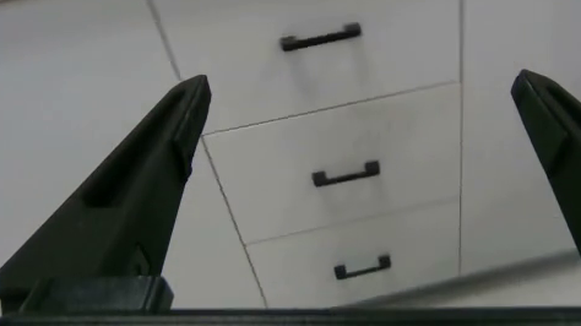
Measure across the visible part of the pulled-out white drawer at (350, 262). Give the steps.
True size ≈ 36.1 cm
Edge pixels: (260, 282), (457, 239)
Size in the image = √((457 − 260)² + (282 − 239)²) = 202 px
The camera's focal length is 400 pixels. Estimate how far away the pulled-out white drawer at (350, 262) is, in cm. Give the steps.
Depth = focal length × true size / size in the image = 400 × 36.1 / 202 = 71.5 cm
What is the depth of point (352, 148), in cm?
59.6
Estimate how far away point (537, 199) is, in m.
0.713
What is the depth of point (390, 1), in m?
0.503
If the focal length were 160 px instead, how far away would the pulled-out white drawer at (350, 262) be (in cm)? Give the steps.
Depth = focal length × true size / size in the image = 160 × 36.1 / 202 = 28.6 cm
